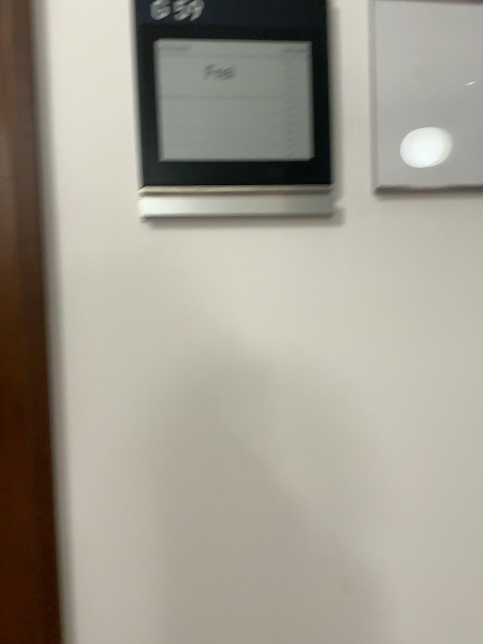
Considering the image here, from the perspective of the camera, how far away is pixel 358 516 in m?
0.66

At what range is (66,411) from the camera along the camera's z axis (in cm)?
60

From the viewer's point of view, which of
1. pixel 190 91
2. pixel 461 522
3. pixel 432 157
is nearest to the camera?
pixel 190 91

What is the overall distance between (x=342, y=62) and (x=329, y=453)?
1.44 feet

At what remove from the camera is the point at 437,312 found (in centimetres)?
65

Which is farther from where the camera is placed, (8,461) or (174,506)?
(8,461)

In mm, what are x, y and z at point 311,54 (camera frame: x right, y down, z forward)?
(75, -288, 600)

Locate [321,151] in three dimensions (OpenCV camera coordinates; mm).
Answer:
(88, -187, 616)

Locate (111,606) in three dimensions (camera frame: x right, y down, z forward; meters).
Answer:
(-0.14, 0.31, 0.62)

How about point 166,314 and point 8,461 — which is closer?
point 166,314

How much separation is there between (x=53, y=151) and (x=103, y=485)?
1.18ft

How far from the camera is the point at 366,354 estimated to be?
2.11 feet

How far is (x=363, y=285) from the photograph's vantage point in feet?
2.10

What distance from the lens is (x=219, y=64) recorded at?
59cm

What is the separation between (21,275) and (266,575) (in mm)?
428

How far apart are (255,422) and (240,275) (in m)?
0.17

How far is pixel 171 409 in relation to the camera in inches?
24.3

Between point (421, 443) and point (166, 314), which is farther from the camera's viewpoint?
point (421, 443)

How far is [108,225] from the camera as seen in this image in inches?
23.4

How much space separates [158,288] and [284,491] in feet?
0.88

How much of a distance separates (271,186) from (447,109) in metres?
0.22

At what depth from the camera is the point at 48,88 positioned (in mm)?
569

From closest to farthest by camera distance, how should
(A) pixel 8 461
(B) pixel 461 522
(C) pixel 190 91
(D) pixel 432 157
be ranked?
(C) pixel 190 91 → (D) pixel 432 157 → (B) pixel 461 522 → (A) pixel 8 461
